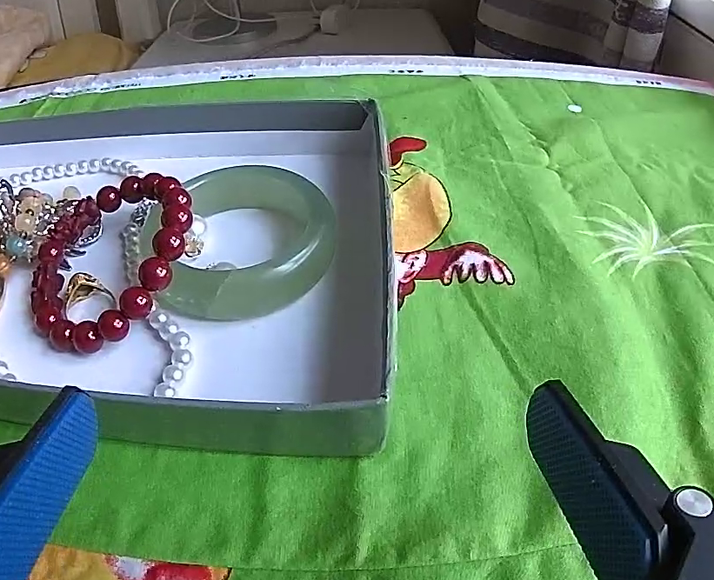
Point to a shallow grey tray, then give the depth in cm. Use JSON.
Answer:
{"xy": [223, 423], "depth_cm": 13.9}

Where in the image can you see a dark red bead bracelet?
(102, 314)

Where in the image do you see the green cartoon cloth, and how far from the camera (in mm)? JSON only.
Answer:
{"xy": [658, 323], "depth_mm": 188}

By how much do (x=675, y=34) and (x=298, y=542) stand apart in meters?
0.575

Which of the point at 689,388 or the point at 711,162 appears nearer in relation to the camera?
the point at 689,388

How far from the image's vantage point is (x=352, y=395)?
0.549ft

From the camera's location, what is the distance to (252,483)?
14.8 centimetres

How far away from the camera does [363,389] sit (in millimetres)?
169

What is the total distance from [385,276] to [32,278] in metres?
0.151

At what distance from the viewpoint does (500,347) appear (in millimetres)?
183

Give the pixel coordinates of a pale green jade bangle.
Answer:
(276, 270)

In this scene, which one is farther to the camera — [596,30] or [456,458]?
[596,30]

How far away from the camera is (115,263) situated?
211 mm

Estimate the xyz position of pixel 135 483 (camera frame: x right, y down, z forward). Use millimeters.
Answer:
(-66, 60, 145)

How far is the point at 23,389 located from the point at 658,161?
1.075 feet

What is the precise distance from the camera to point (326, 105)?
0.827 feet

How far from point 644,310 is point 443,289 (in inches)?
3.30

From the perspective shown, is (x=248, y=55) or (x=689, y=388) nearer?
(x=689, y=388)

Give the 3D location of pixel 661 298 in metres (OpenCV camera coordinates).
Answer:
(0.127, 0.006, 0.198)

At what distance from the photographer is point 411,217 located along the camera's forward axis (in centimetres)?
23.7

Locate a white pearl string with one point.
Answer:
(181,356)

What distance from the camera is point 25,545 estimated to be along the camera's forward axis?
0.227 ft
